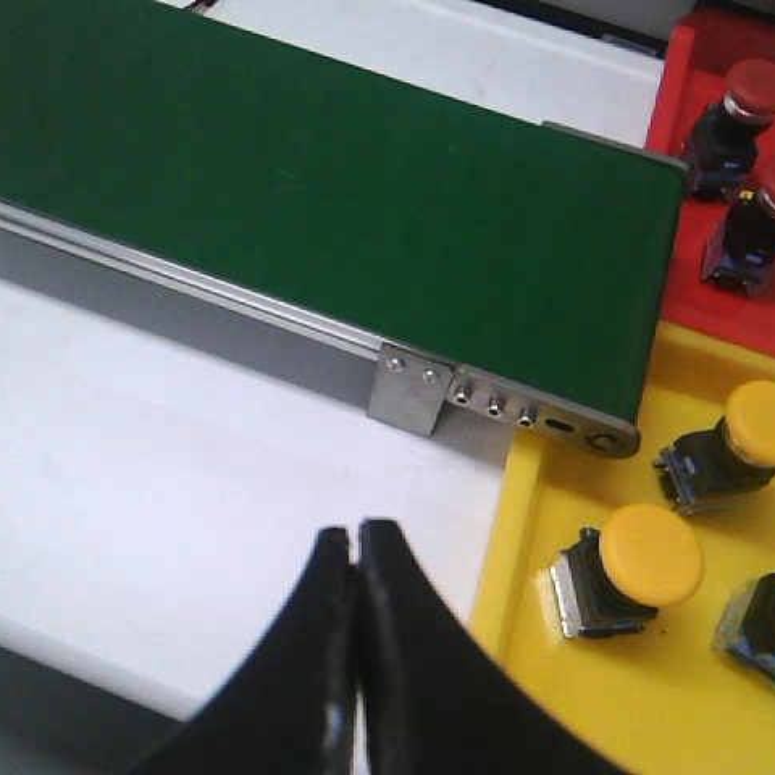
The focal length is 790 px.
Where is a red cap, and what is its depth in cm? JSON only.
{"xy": [762, 87], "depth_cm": 41.9}
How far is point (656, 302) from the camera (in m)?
0.36
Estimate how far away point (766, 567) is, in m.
0.37
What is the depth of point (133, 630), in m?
0.34
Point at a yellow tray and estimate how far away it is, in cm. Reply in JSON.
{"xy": [669, 706], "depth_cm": 33.8}
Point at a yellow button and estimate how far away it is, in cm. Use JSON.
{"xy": [651, 549], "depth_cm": 29.3}
